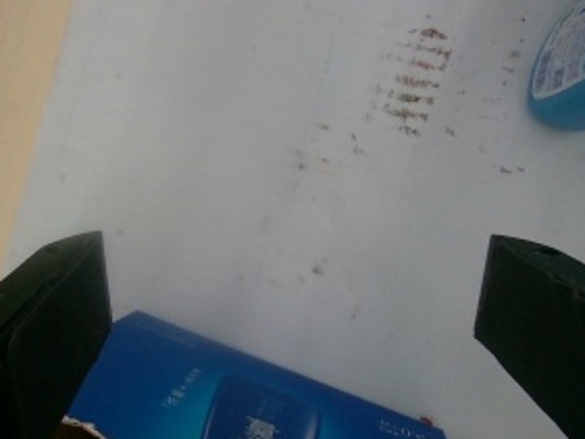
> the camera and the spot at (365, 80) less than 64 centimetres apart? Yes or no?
Yes.
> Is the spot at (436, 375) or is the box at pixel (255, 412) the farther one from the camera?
The spot at (436, 375).
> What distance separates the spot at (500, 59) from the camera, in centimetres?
31.5 centimetres.
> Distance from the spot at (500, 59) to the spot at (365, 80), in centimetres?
8.8 centimetres.
